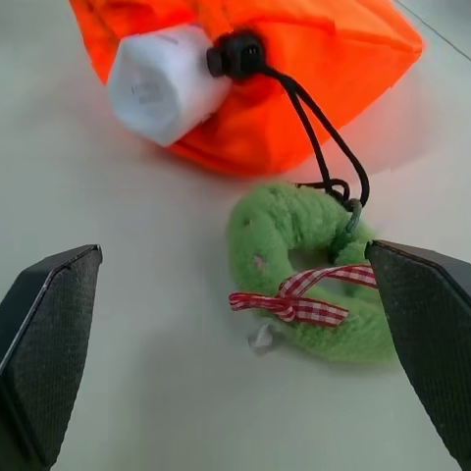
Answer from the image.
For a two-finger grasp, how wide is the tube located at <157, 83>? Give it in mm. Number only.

44

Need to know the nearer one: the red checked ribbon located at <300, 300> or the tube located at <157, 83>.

red checked ribbon

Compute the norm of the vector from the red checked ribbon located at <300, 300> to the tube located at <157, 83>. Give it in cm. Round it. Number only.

9

